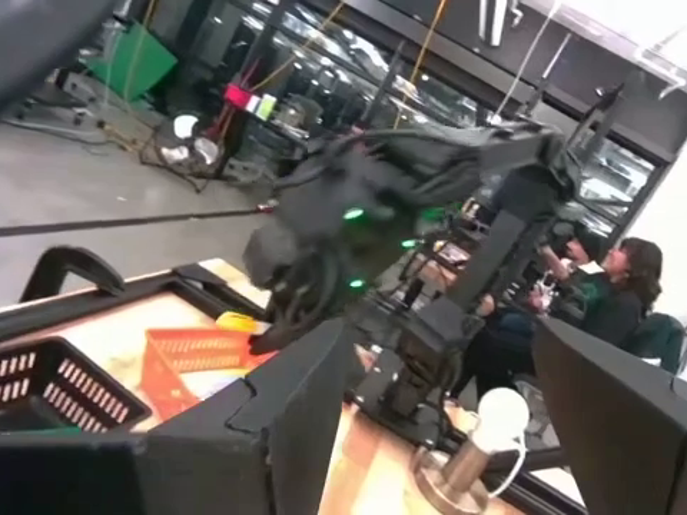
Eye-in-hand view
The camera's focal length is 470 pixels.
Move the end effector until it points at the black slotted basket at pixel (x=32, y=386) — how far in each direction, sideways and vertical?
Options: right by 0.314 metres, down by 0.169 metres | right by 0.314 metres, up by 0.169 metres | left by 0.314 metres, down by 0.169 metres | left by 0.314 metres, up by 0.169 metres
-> left by 0.314 metres, down by 0.169 metres
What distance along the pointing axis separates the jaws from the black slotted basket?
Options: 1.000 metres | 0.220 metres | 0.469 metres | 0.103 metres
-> 0.220 metres
